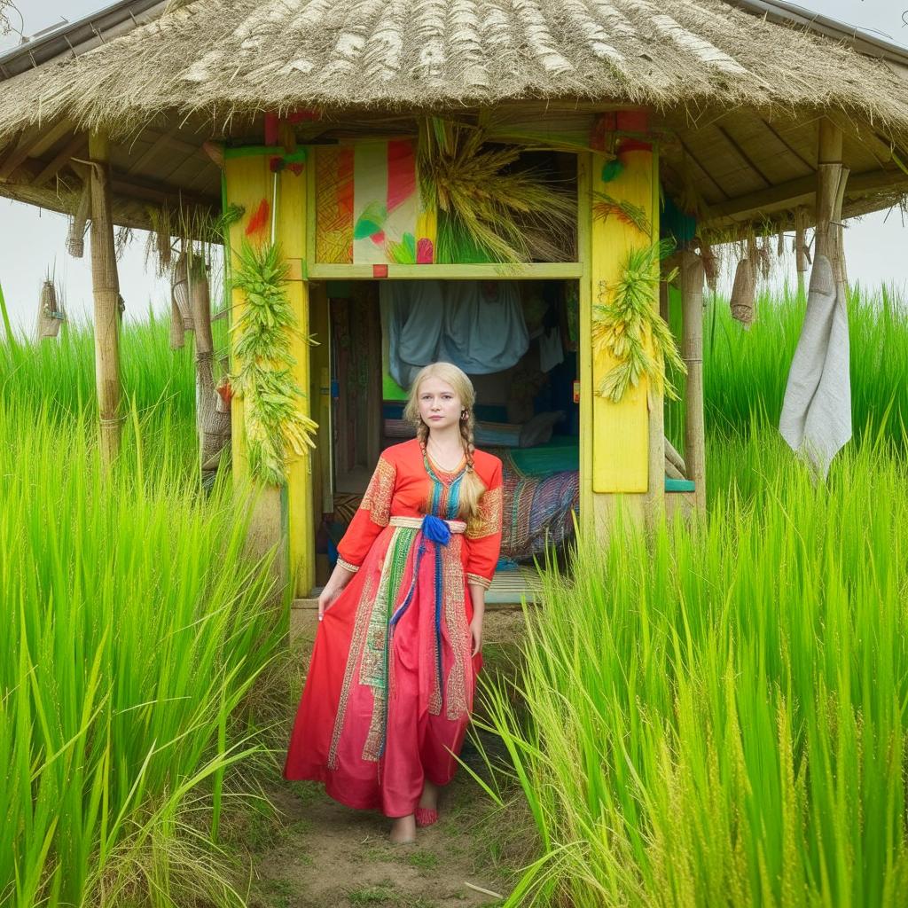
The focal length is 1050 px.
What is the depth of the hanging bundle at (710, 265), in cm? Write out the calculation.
Edges: (703, 242), (714, 291)
Real size ~ 32.8 cm
Size in the image = sqrt((714 - 703)**2 + (291 - 242)**2) = 50 px
Distance from the camera = focal length * real size / size in the image = 1050 * 32.8 / 50 = 688.8 cm
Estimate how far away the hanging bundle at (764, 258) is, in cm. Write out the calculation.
Edges: (765, 237), (765, 279)
Real size ~ 28.8 cm
Size in the image = 279 - 237 = 42 px
Distance from the camera = focal length * real size / size in the image = 1050 * 28.8 / 42 = 720.0 cm
